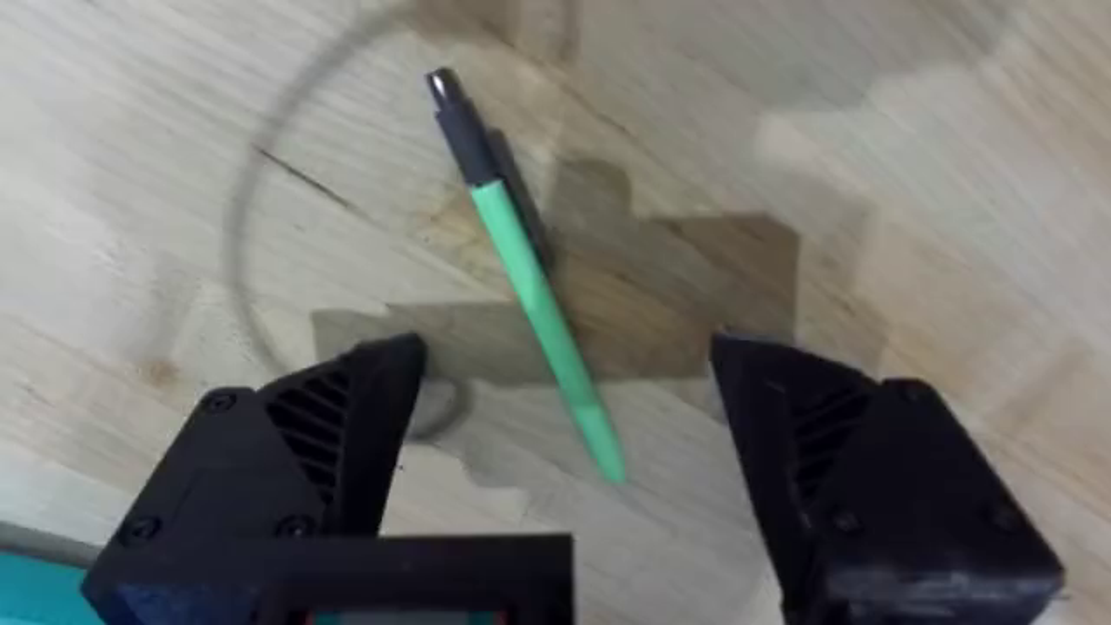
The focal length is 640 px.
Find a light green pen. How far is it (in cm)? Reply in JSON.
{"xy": [457, 115], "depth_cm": 17.5}
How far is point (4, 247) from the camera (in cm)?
19.1
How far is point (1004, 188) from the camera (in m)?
0.193
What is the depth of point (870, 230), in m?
0.197
